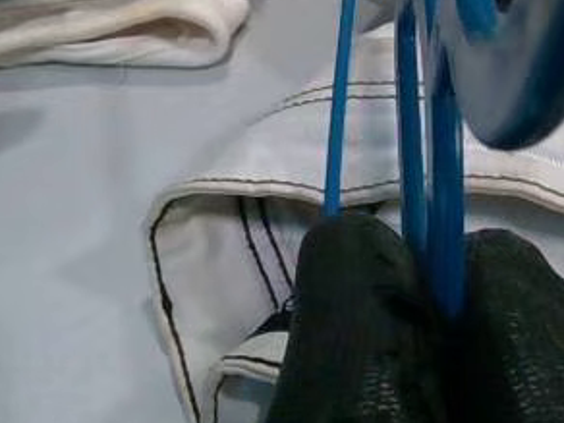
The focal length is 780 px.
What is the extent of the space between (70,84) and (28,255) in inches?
2.98

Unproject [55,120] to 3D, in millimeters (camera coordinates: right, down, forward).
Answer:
(-75, -30, 267)

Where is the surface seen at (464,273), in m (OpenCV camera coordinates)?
(0.018, 0.006, 0.079)

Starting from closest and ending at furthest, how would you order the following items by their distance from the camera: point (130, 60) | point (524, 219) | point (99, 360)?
1. point (524, 219)
2. point (99, 360)
3. point (130, 60)

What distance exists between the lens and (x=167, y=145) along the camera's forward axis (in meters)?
0.26

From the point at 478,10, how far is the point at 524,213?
0.11 metres

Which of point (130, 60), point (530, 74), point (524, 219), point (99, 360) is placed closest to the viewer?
point (530, 74)

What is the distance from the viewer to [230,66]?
280mm

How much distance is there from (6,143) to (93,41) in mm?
49

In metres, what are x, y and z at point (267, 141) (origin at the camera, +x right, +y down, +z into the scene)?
(-0.003, -0.016, 0.184)

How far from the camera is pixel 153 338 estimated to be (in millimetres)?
206

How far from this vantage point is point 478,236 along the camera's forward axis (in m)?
0.09

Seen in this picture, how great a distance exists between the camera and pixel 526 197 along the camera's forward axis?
15.6 centimetres

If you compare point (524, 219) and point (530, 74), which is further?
point (524, 219)

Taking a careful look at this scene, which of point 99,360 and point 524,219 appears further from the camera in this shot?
point 99,360

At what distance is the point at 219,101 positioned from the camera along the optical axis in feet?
0.88

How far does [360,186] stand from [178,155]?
0.322ft

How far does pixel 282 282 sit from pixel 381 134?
4.2 cm

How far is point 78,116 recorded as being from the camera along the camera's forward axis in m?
0.27

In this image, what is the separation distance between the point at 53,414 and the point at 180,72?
0.431ft

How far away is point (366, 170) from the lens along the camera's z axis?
0.17m

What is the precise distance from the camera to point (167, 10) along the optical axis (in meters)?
0.27
